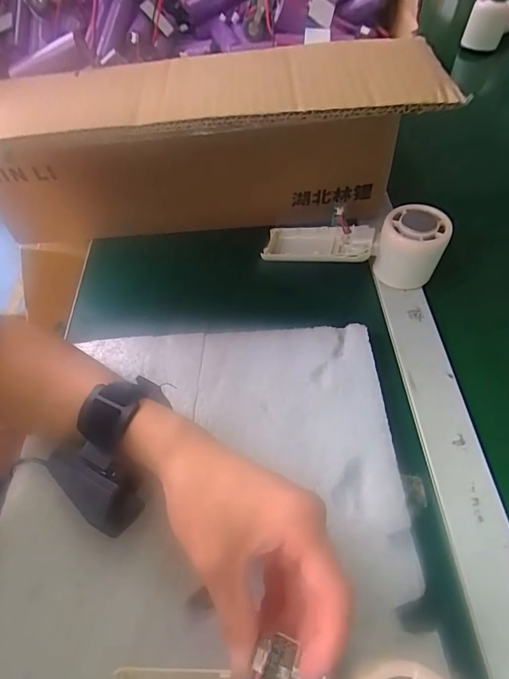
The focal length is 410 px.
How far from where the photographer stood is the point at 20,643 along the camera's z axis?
0.22 meters

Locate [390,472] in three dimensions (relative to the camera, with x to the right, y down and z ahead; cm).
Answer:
(9.4, 9.4, 27.9)

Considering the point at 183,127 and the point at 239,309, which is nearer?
the point at 183,127

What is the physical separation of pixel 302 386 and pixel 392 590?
148mm

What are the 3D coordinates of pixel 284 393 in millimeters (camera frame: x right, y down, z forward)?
(23, 45, 318)

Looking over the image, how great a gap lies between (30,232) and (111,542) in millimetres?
354

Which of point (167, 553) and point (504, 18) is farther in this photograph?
point (504, 18)

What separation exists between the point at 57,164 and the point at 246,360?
252 millimetres

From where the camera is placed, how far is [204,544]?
18.6 cm

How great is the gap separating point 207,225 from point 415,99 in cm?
24.5

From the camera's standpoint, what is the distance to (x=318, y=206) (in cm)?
43.8

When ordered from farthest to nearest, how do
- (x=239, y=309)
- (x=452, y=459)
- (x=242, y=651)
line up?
(x=239, y=309)
(x=452, y=459)
(x=242, y=651)

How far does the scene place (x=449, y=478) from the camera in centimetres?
28.8

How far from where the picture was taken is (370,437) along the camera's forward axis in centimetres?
29.5

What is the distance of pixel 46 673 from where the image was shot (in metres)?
0.21

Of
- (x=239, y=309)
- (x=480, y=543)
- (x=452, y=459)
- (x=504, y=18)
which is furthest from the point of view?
(x=504, y=18)

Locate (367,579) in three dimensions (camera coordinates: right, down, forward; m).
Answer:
(0.069, 0.149, 0.240)

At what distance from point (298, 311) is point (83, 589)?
1.051 feet

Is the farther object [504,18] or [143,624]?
[504,18]

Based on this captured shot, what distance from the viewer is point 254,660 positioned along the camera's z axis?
0.18 metres

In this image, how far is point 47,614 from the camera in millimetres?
226

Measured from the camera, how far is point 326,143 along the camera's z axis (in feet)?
1.22

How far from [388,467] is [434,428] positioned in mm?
58
